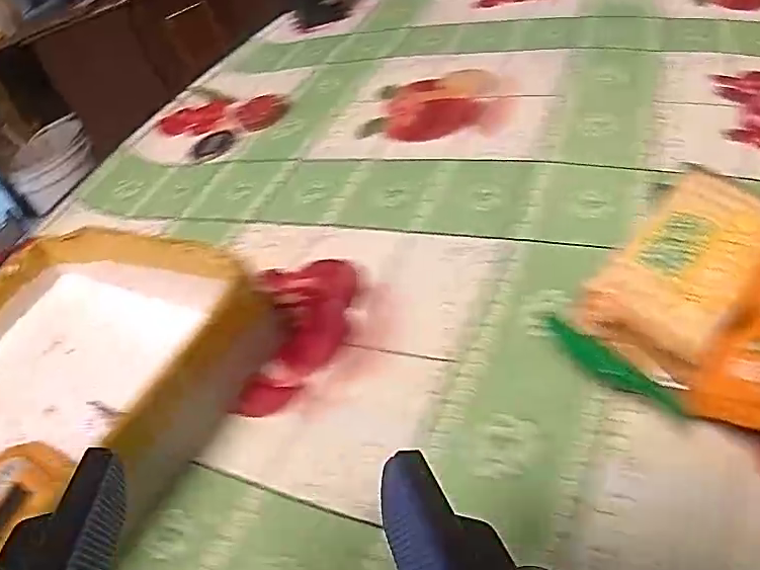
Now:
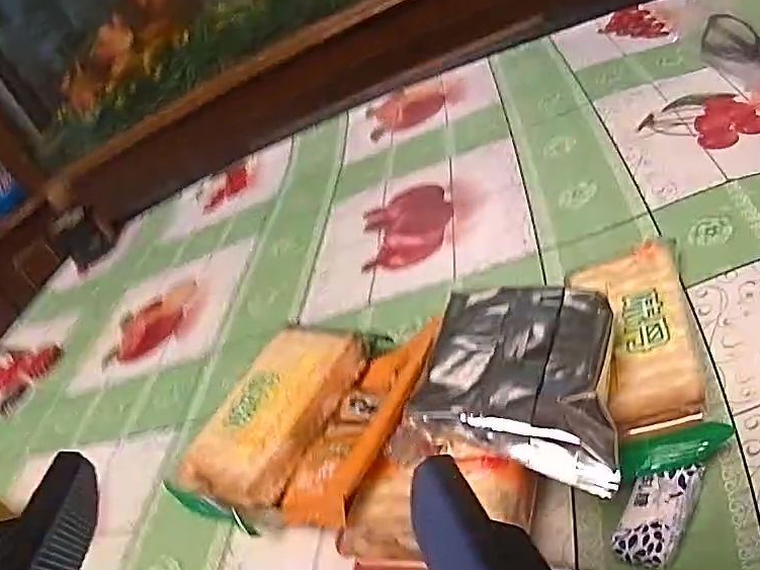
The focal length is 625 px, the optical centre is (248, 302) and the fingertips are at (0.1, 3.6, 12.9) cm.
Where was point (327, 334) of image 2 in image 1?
[756, 197]
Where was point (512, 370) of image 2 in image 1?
out of view
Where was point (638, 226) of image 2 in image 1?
out of view
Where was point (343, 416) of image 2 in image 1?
out of view
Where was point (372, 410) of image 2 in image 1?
out of view
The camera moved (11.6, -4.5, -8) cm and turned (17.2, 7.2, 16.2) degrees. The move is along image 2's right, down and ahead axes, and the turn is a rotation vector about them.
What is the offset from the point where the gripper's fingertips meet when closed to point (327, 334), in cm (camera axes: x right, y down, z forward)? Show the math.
Match in image 1: (756, 197)
Lens distortion: too large to triangulate
Depth by eye ≈ 27.8 cm
Right of the camera = (x − centre x) × depth ÷ focal length = (327 − 248) × 27.8 ÷ 625 = 3.5 cm
Down from the camera = (y − centre y) × depth ÷ focal length = (334 − 302) × 27.8 ÷ 625 = 1.4 cm
Offset = (right, down, depth) − fingertips = (3.5, 1.4, 27.8) − (0.1, 3.6, 12.9) = (3.4, -2.2, 14.9) cm
Between the fingers? no
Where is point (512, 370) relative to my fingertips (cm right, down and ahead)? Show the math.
Match in image 1: out of view, so can't triangulate
Depth by eye ≈ 16.5 cm
Right of the camera ≈ 7.5 cm
Down from the camera ≈ 1.9 cm
Offset = (right, down, depth) − fingertips = (7.5, 1.9, 16.5) − (0.1, 3.6, 12.9) = (7.4, -1.7, 3.6) cm
Between the fingers? no
